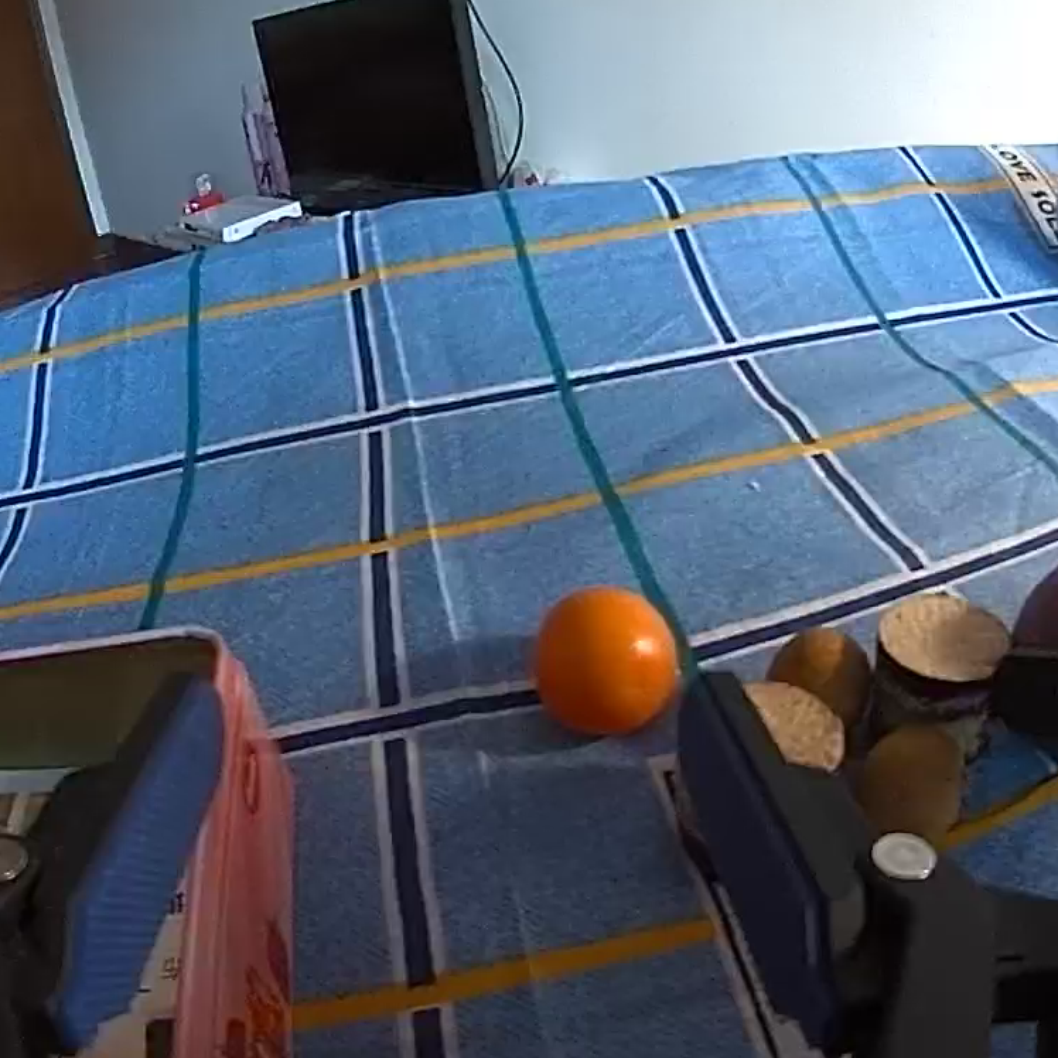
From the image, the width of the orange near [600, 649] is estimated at 3.4 cm.
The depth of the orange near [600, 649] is 19.1 cm.
